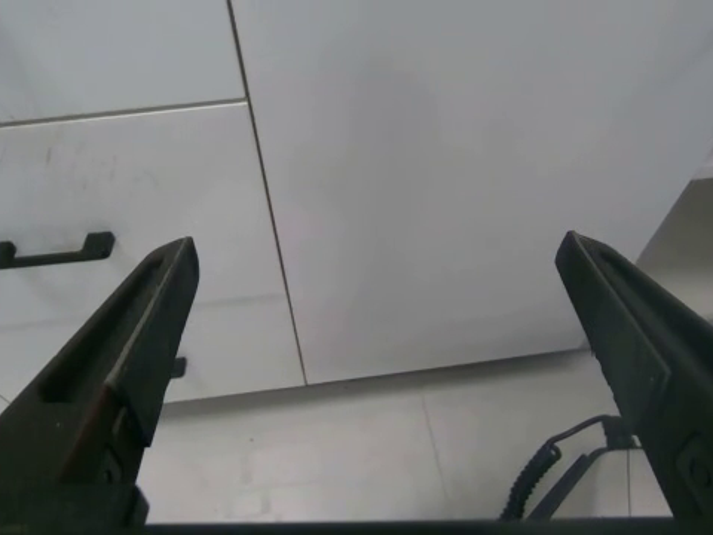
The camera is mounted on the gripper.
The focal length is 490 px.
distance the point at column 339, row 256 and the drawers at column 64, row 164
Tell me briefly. approx 23.2 cm
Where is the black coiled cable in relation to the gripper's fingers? The coiled cable is next to the lower part of the right finger.
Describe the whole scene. Plain white furniture panels fill most of the view, with dark handles on the left and a pale tiled floor below. Two dark gripper fingers reach in from the left and right sides with nothing held between them. A black coiled cable and a dark strip can be seen near the bottom right.
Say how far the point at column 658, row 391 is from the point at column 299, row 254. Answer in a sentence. The distance is about 37.2 cm.
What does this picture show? It shows white cabinet fronts above a pale tiled floor, seen between the two dark fingers of a gripper.
